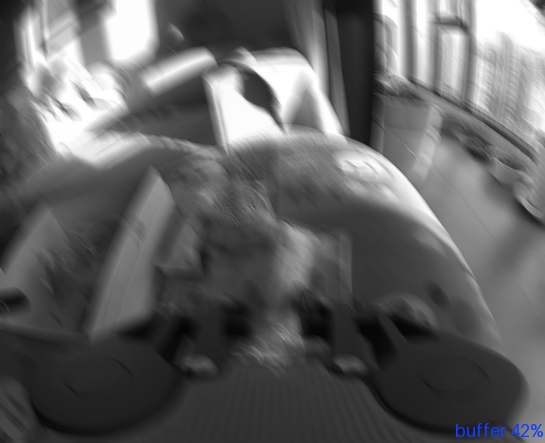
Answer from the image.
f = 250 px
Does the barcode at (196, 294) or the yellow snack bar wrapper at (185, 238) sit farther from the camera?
The yellow snack bar wrapper
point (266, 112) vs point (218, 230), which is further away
Point (266, 112)
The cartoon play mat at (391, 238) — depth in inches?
8.8 inches
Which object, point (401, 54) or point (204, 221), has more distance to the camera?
Point (401, 54)
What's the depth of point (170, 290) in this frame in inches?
7.7 inches
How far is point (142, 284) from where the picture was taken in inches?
7.3 inches
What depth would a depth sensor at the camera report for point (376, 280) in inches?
7.6 inches
